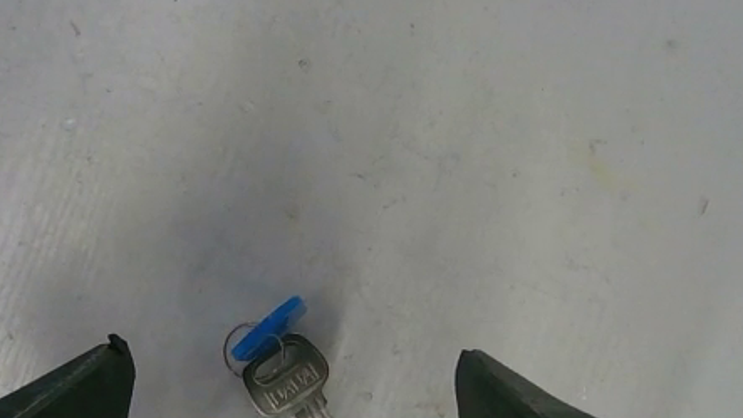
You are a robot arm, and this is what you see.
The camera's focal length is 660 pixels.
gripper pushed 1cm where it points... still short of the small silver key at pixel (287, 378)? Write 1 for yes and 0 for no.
1

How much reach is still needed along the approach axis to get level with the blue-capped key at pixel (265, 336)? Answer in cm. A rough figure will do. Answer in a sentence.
The approach depth from the fingertips to the blue-capped key at pixel (265, 336) is about 3cm.

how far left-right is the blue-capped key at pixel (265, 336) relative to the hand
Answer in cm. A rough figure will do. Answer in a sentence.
In the left-right direction, the blue-capped key at pixel (265, 336) is displaced from the claw by 1cm left.

